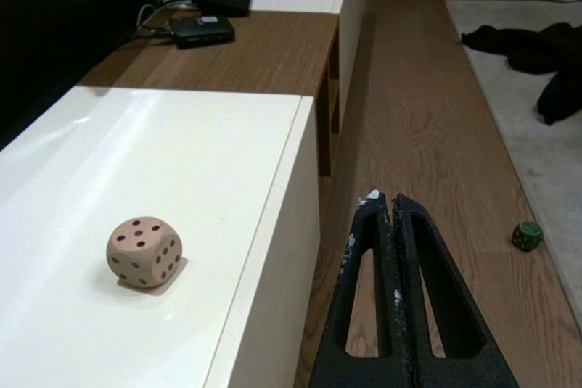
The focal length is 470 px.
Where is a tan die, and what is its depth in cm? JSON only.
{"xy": [144, 252], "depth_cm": 38.3}
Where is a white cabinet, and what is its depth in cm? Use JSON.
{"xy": [29, 357], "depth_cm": 36.7}
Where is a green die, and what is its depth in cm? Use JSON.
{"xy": [526, 236], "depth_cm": 100.3}
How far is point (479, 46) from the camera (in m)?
1.826
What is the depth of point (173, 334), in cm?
38.0
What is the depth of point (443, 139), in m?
1.350
